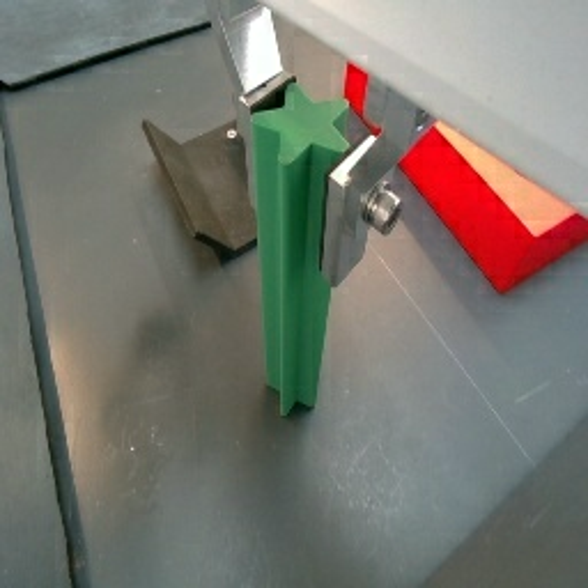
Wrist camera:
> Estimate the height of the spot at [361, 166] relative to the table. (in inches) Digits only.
6.0
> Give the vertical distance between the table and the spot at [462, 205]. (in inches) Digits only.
0.9
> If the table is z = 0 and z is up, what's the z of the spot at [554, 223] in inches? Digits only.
1.9
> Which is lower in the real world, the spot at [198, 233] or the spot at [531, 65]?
spot at [198, 233]
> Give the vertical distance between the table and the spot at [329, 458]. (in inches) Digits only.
0.0
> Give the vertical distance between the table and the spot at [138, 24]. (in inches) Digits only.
0.7
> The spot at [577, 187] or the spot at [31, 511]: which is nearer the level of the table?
spot at [31, 511]
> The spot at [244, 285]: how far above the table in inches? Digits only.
0.0
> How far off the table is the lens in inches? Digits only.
8.7
